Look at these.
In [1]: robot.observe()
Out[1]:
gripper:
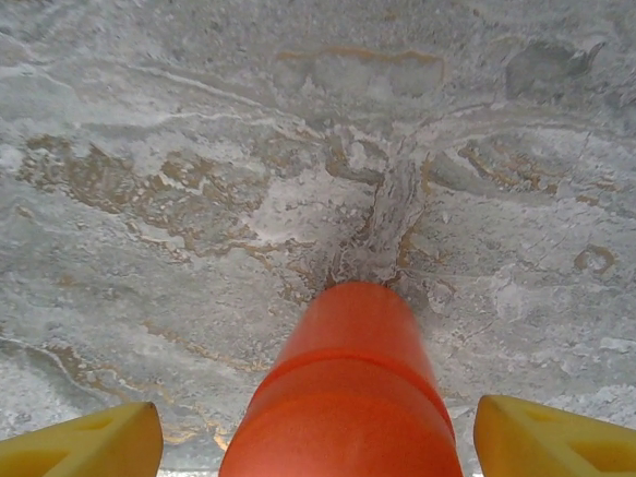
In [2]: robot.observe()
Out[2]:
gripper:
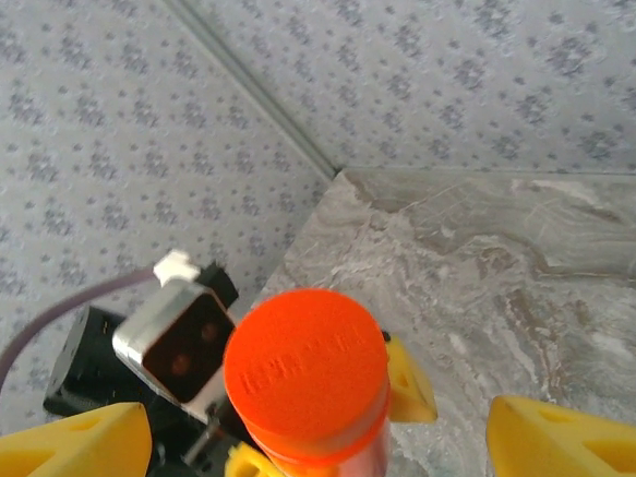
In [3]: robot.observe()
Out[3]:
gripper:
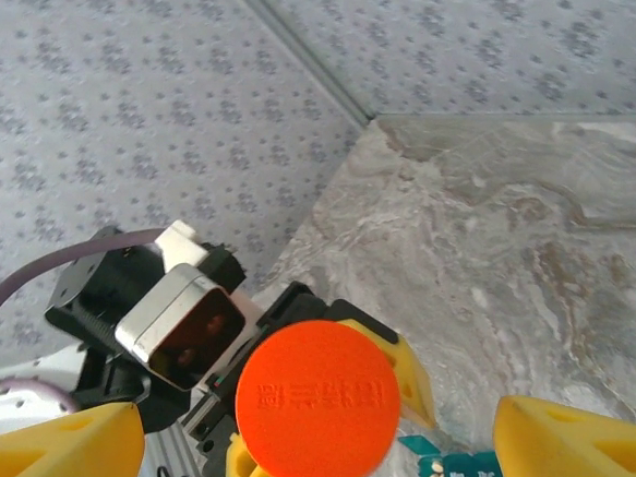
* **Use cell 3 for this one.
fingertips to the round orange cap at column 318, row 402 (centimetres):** 3
